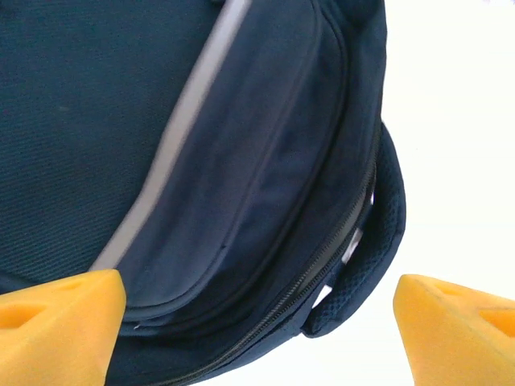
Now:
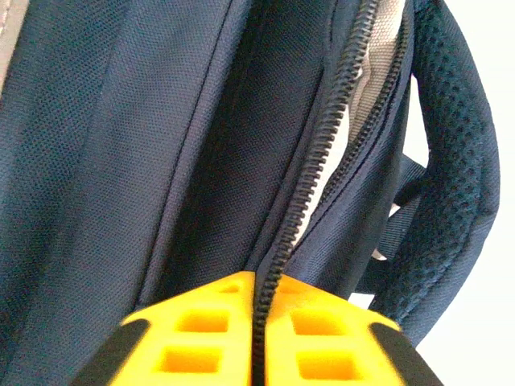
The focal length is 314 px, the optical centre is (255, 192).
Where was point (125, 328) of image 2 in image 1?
on the gripper
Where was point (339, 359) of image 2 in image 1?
on the gripper
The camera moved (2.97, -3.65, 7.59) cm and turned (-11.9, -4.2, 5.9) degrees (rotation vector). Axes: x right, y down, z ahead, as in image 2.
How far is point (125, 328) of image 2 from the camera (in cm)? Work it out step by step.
Same point in image 1: it moves with the camera, so can't triangulate
Depth by eye ≈ 6.2 cm
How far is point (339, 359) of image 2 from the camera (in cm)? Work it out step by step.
Same point in image 1: it moves with the camera, so can't triangulate
Depth by eye ≈ 5.8 cm
